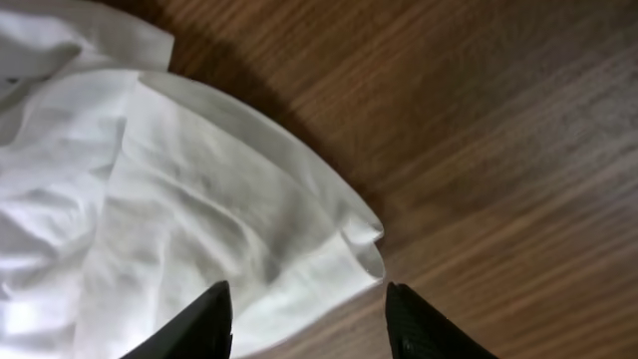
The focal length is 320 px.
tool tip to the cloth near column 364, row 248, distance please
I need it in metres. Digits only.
0.040
